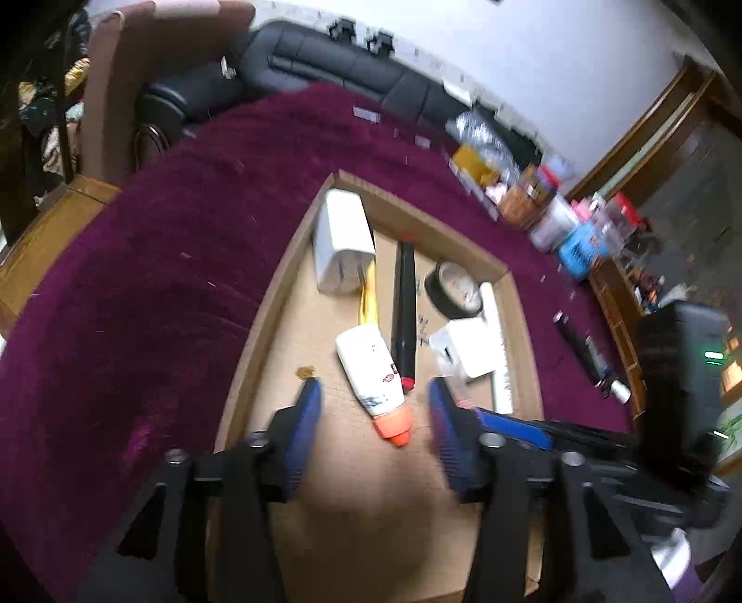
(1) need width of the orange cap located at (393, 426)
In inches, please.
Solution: 0.8 in
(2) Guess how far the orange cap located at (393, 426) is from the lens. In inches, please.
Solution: 5.8 in
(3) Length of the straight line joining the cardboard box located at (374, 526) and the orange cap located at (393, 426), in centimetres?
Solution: 5.9 cm
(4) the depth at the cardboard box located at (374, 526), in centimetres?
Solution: 12.2 cm
